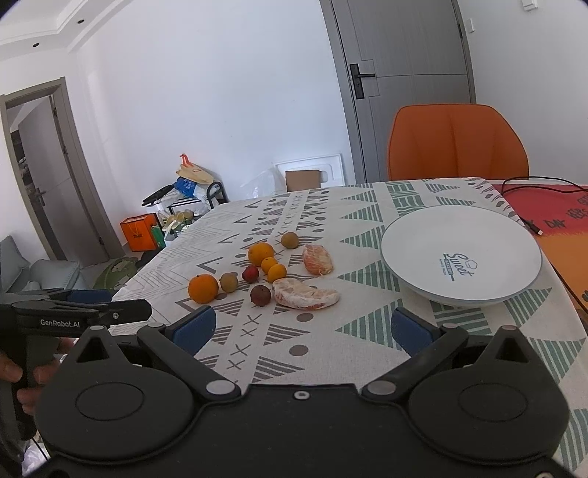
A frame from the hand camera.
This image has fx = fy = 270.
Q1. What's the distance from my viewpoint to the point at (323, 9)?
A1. 1.25 m

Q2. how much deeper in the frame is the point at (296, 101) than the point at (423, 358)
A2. 1.56 m

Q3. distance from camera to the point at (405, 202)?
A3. 0.49 m

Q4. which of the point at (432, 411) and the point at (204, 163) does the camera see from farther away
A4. The point at (204, 163)

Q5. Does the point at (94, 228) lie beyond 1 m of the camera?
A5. Yes

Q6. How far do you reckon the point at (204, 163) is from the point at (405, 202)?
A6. 1.86 m

